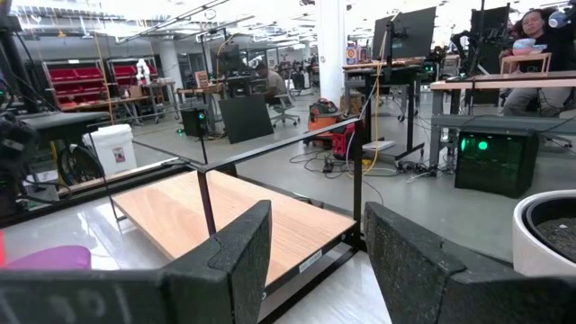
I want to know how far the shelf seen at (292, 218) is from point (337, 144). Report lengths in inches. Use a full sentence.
From the shelf seen at (292, 218) to point (337, 144) it is 126.2 inches.
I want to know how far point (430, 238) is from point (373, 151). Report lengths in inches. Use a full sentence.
From point (430, 238) to point (373, 151) it is 133.6 inches.
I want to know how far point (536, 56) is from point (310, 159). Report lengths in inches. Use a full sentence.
From point (536, 56) to point (310, 159) it is 91.6 inches.
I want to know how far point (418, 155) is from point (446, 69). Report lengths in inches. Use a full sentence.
From point (418, 155) to point (446, 69) it is 37.1 inches.
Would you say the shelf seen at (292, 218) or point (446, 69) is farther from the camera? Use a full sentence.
Depth comparison of the shelf seen at (292, 218) and point (446, 69): the farther is point (446, 69).
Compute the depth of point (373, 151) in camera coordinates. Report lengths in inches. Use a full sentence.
The distance between the lens and point (373, 151) is 131.5 inches.
